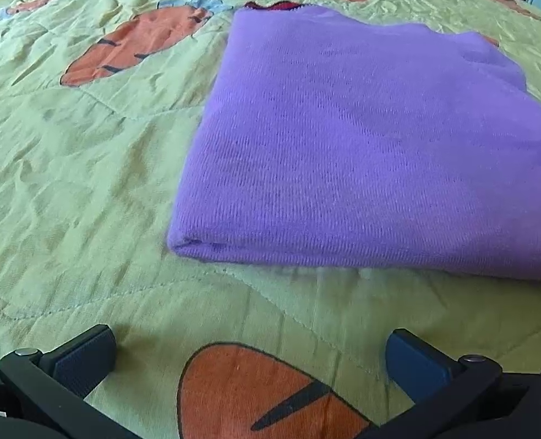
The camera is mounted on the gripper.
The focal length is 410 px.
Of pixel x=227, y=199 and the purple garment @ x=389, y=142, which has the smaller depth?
pixel x=227, y=199
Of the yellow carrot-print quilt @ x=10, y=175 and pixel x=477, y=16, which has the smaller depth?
yellow carrot-print quilt @ x=10, y=175
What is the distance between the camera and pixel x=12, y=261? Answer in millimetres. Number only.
156
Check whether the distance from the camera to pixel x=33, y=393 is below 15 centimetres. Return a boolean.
True
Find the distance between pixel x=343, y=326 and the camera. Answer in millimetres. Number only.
145
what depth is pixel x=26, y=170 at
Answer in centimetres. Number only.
19.5
